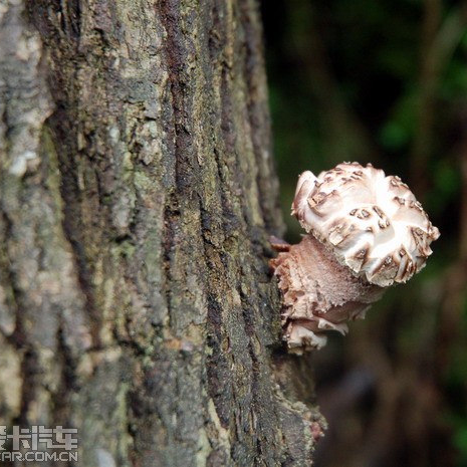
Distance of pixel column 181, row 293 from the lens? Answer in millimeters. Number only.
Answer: 234
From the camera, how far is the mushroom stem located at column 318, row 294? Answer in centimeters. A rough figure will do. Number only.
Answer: 27
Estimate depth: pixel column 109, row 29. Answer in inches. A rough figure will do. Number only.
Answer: 9
